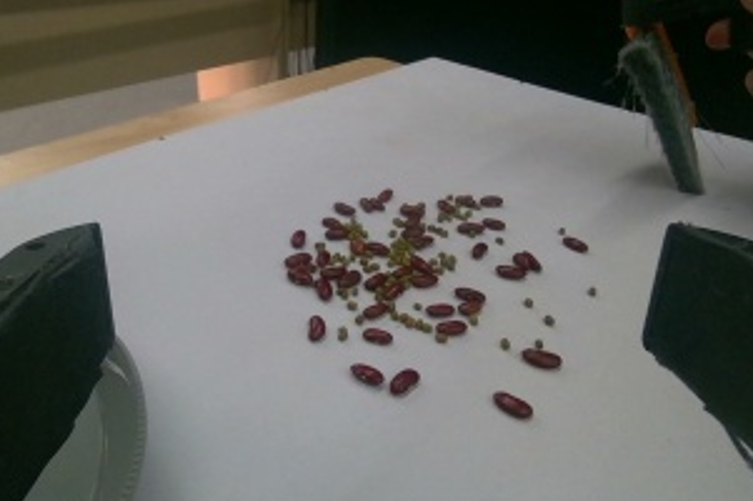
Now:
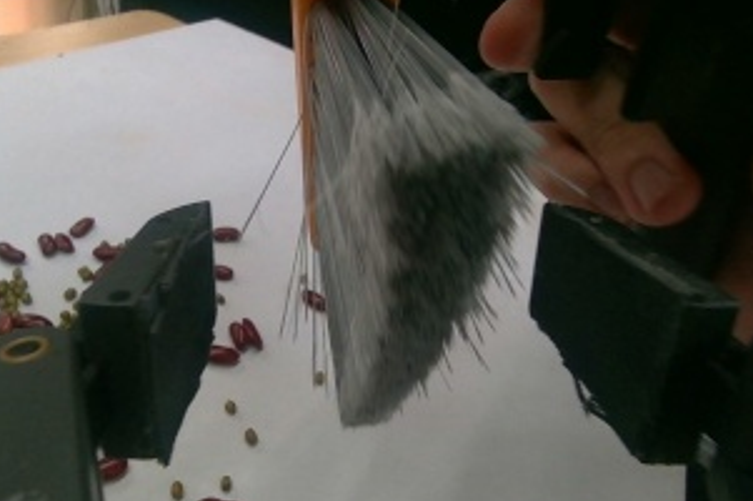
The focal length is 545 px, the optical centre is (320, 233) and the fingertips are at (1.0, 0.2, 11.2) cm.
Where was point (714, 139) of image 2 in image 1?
out of view
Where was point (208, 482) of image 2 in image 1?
[525, 342]
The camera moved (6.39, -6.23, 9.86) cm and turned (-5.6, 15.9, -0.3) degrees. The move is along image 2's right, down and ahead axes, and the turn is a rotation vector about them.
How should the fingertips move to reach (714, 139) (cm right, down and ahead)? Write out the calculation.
Match in image 1: out of view, so can't triangulate
Estimated depth ≈ 12.6 cm
Right of the camera = (x - centre x) × depth / focal length = (714 - 320) × 12.6 / 545 = 9.1 cm
Down from the camera = (y - centre y) × depth / focal length = (139 - 233) × 12.6 / 545 = -2.2 cm
Offset = (right, down, depth) - fingertips = (9.1, -2.2, 12.6) - (1.0, 0.2, 11.2) = (8.1, -2.4, 1.4) cm
Between the fingers? no
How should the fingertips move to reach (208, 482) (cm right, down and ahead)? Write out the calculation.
Match in image 1: (525, 342)
Lens distortion: small
Corrected for the turn = (525, 342) rotated by (5.6, -15.9, 0.3) degrees = (363, 283)
Shift in y = 283 - 482 = -199 px
Pixels from centre = 283 - 233 = 50 px
Depth = (focal length × move down - pixels from centre × move ahead) / shift = (545 × (-6.23) - 50 × 9.86) / (-199) = (-3395.35 - 493) / (-199) = -3888.35 / (-199) = 19.5 cm
Right of the camera = (x - centre x) × depth / focal length = (208 - 320) × 19.5 / 545 = -4.0 cm
Down from the camera = (y - centre y) × depth / focal length = (482 - 233) × 19.5 / 545 = 8.9 cm
Offset = (right, down, depth) - fingertips = (-4.0, 8.9, 19.5) - (1.0, 0.2, 11.2) = (-5.0, 8.7, 8.3) cm
Between the fingers? no
